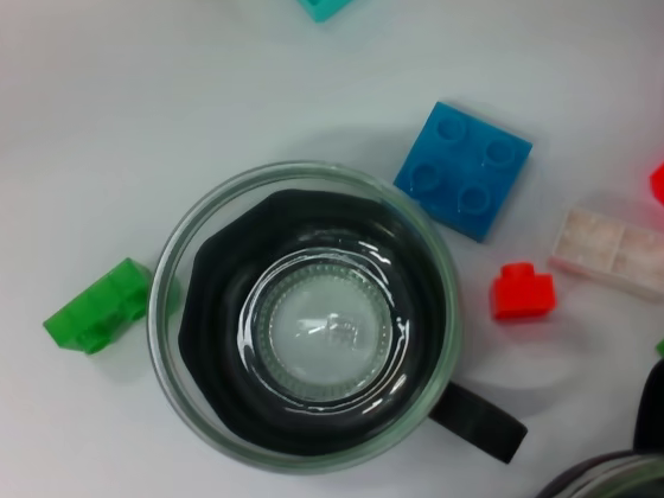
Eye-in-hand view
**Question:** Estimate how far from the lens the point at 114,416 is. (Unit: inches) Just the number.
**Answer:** 8.5

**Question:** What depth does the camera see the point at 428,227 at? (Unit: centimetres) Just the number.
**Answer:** 17.9

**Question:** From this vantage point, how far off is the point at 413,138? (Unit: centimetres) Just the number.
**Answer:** 22.5

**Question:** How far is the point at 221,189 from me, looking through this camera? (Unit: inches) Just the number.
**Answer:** 7.1

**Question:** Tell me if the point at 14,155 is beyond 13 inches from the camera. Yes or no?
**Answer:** no

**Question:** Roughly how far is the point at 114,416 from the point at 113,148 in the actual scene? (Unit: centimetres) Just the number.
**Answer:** 8.6

